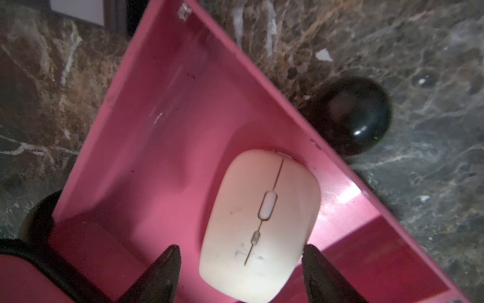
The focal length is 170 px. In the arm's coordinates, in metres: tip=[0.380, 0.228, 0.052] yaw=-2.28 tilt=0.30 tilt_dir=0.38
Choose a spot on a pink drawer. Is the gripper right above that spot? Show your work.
Pink drawer: at (167, 125)
Spot straight below the gripper: (240, 252)
Gap right in the image ≈ -0.060 m
Gap up in the image ≈ 0.059 m
Image right, in the arm's axes = (cos(yaw), sin(yaw)) = (cos(-2.28), sin(-2.28)) = (-0.651, -0.759)
Image up, in the arm's axes = (-sin(yaw), cos(yaw)) = (0.759, -0.651)
Move = gap right × image right + gap up × image up = -0.060 × (-0.651, -0.759) + 0.059 × (0.759, -0.651) = (0.084, 0.007) m
New position = tip + move = (0.380, 0.228) + (0.084, 0.007) = (0.464, 0.235) m
Distance to move = √(0.084² + 0.007²) = 0.084 m
Lined up (within 0.02 m)? 0.084 ≥ 0.02, so no
